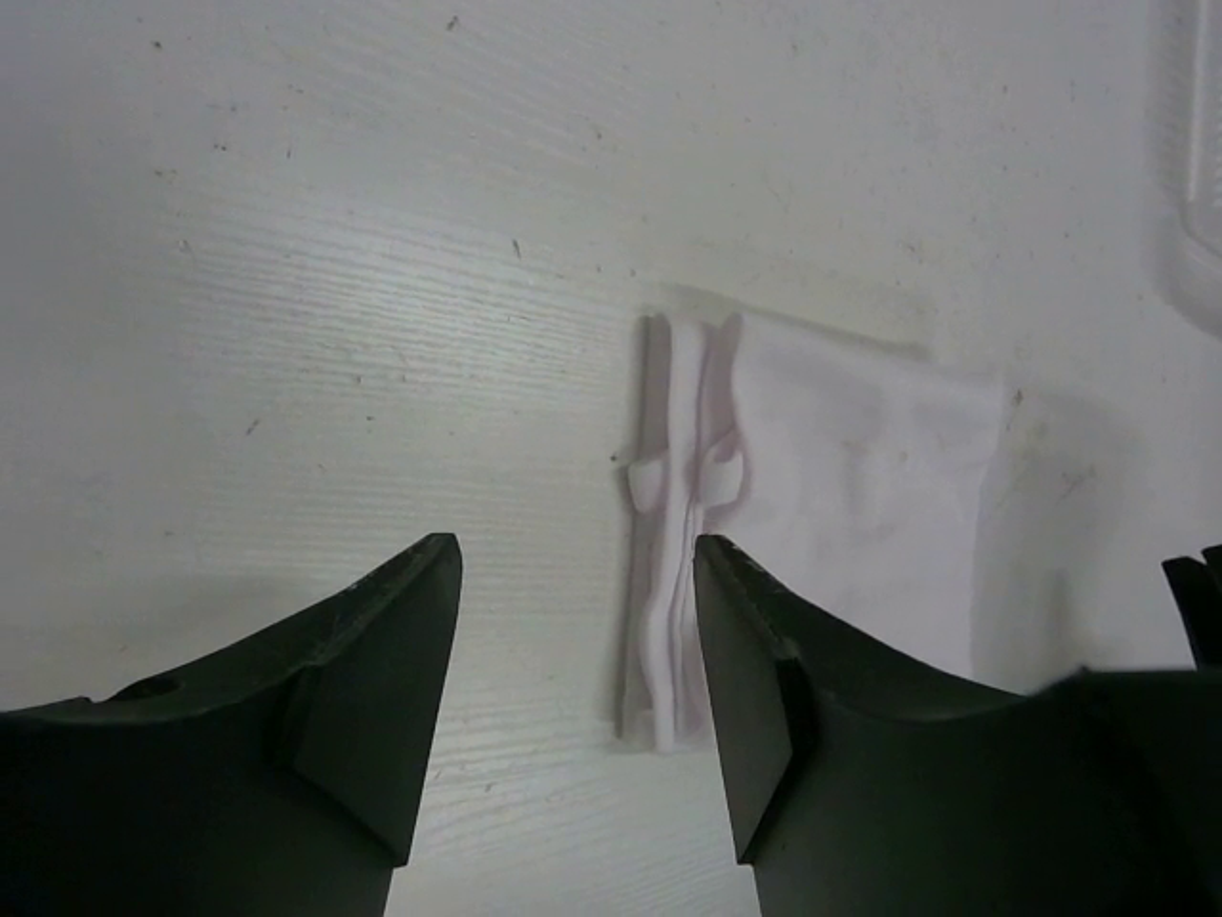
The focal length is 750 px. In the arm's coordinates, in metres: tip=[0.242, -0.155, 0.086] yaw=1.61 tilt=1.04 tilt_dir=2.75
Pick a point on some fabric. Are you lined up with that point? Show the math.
Fabric: at (825, 449)
Spot straight below the gripper: (426, 533)
Gap right in the image ≈ 0.149 m
Gap up in the image ≈ 0.026 m
Image right, in the arm's axes = (cos(yaw), sin(yaw)) = (cos(1.61), sin(1.61)) = (-0.039, 0.999)
Image up, in the arm's axes = (-sin(yaw), cos(yaw)) = (-0.999, -0.039)
Move = gap right * image right + gap up * image up = 0.149 * (-0.039, 0.999) + 0.026 * (-0.999, -0.039) = (-0.032, 0.148) m
Target = tip + move = (0.242, -0.155) + (-0.032, 0.148) = (0.210, -0.007) m
Length of the move = sqrt((-0.032)^2 + 0.148^2) = 0.151 m
Lined up (within 0.02 m)? 0.151 >= 0.02, so no
